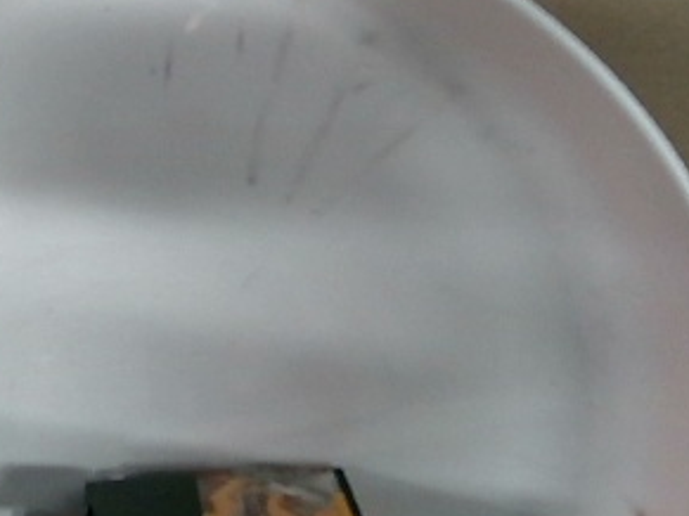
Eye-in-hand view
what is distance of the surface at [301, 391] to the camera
15.1 cm.
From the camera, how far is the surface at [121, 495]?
14.2 cm.
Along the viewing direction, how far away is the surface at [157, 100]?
13.3 cm.
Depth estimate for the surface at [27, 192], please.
13.6 cm.
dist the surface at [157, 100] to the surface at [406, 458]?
7.2 cm.
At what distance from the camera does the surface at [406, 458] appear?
15.6 cm.
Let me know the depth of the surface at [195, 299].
14.4 cm.
